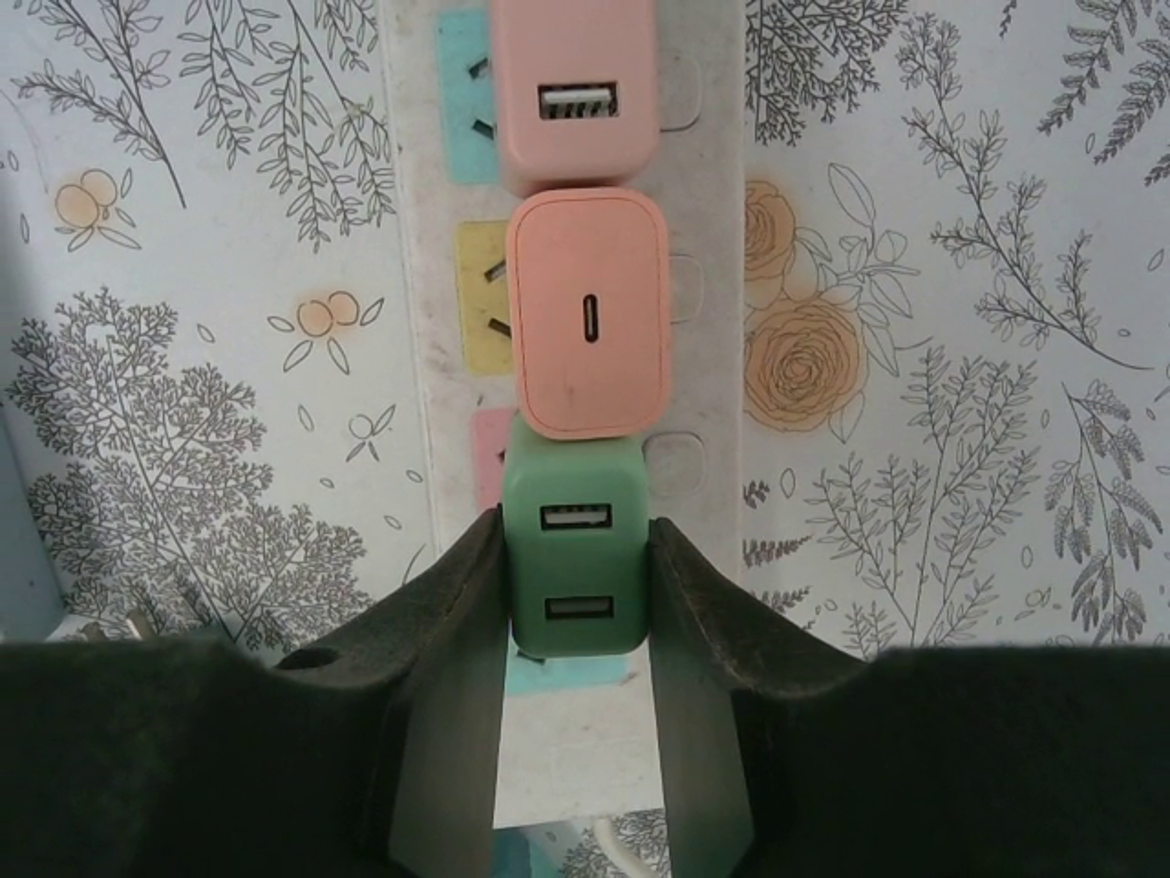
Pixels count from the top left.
[request] In top-left-origin pixel coordinates, is the y of the pink USB-A charger at (573, 92) minus the y of the pink USB-C charger at (585, 311) negative or positive?
[reply] negative
[request] Suppose the image is a map with north at the top. Is the pink USB-C charger at (585, 311) north of the pink USB-A charger at (573, 92)?
[reply] no
